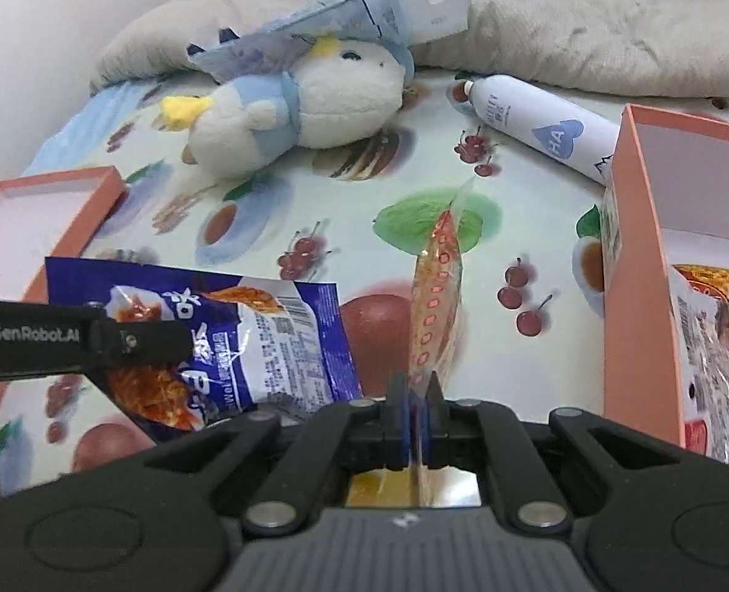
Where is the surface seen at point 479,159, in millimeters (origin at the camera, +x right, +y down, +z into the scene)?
(113, -135, 433)

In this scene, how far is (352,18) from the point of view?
15.28 inches

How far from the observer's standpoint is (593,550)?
0.046 m

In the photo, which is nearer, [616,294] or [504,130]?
[616,294]

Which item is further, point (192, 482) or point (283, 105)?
point (283, 105)

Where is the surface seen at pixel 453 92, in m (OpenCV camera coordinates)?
(0.105, -0.247, 0.513)

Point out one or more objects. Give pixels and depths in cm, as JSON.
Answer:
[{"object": "grey quilt", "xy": [650, 24], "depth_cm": 44.7}, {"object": "plush toy", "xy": [302, 105], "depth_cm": 41.2}, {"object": "box lid", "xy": [53, 210], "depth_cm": 49.5}, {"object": "blue-and-white packet", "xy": [364, 12], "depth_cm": 38.2}, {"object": "white spray can", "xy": [544, 127], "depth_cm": 38.9}, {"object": "fruit-print bed sheet", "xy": [339, 223], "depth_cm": 40.6}]

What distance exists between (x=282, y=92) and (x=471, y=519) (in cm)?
43.2

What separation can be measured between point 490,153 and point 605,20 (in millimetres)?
299

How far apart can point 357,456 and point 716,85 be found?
60.7cm

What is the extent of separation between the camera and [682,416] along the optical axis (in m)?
0.139

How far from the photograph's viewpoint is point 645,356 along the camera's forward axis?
0.193 meters

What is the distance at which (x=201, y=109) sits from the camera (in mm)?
403

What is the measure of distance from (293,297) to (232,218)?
20.5cm

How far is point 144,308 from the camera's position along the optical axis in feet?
0.655

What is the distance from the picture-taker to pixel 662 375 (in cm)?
16.5

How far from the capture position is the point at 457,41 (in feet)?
1.619
